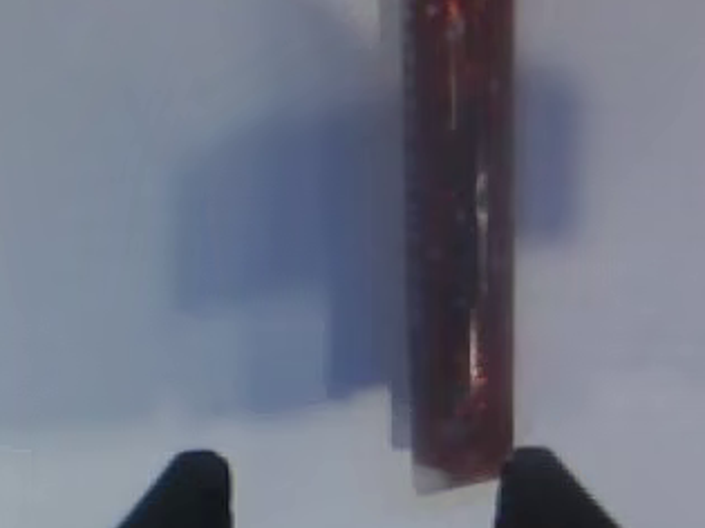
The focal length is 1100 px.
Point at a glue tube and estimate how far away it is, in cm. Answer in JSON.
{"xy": [457, 139], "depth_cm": 13.7}
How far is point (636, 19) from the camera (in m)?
0.145
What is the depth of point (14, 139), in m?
0.137
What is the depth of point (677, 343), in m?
0.157
